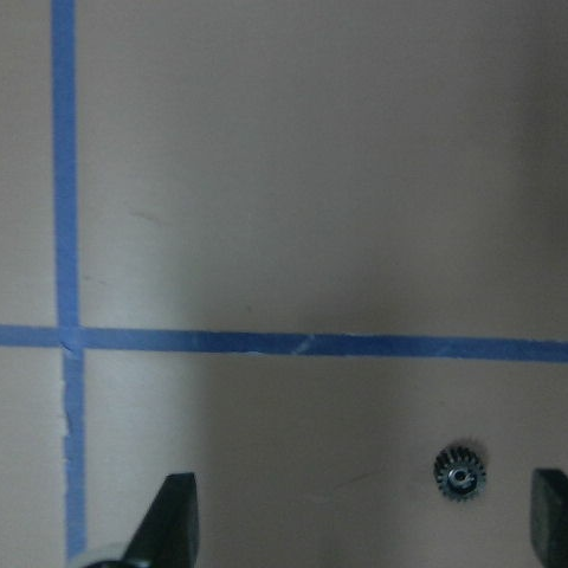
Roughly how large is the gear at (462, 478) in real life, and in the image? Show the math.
True size: about 2.5 cm
Edge pixels: (447, 449), (472, 497)
Size in the image = sqrt((472 - 447)^2 + (497 - 449)^2) = 54 px
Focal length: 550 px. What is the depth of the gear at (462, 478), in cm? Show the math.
Distance = focal length * true size / size in the image = 550 * 2.5 / 54 = 25.5 cm
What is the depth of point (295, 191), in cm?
23.3
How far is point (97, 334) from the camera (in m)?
0.243
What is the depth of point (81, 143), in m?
0.232
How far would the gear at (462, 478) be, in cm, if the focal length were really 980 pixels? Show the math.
Distance = focal length * true size / size in the image = 980 * 2.5 / 54 = 45.4 cm
